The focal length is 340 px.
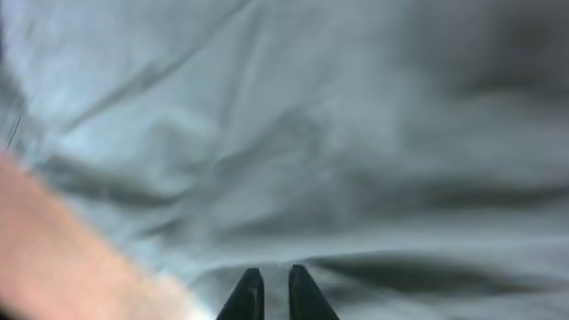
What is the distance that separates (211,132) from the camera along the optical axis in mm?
214

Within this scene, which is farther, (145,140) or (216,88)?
(145,140)

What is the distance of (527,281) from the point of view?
0.184m

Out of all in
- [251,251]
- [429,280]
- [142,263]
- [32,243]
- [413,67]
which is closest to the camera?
[413,67]

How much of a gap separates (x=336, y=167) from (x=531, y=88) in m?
0.101

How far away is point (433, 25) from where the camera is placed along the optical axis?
0.557 ft

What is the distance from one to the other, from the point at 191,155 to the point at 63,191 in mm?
121

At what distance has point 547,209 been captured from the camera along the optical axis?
17.4cm

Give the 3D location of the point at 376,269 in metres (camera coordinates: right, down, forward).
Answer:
(0.055, 0.066, 0.205)

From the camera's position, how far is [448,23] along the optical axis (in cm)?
16.8

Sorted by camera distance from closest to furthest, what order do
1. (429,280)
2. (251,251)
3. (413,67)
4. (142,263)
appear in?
(413,67)
(429,280)
(251,251)
(142,263)

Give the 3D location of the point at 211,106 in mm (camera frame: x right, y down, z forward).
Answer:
(-45, -33, 210)

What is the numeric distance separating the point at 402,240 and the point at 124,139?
0.631 ft

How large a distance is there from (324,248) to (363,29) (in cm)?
12.7

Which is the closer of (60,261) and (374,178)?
(374,178)

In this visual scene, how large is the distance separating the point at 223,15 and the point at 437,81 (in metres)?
0.122

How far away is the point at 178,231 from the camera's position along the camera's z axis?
0.237 m

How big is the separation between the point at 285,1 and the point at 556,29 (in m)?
0.128

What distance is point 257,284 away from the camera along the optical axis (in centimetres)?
7.9

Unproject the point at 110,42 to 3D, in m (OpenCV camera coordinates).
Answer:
(-0.113, -0.077, 0.218)

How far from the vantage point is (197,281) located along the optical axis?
0.796ft

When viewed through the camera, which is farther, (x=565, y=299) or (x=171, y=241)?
(x=171, y=241)

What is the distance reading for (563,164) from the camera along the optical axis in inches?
6.63
